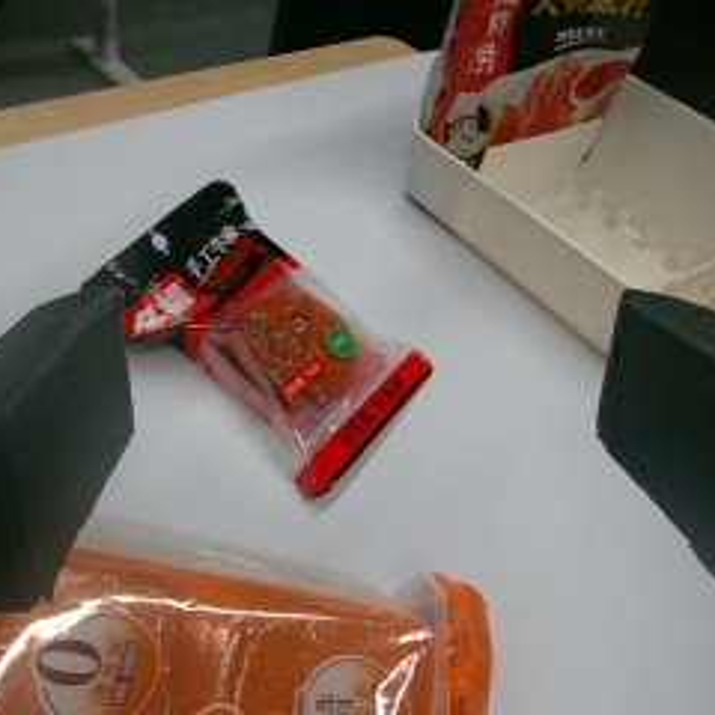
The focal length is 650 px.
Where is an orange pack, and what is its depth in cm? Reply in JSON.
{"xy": [162, 639], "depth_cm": 20.6}
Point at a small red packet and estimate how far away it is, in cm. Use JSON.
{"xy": [224, 299], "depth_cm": 31.2}
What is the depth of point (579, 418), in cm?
33.5
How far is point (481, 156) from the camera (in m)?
0.413
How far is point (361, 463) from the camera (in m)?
0.289
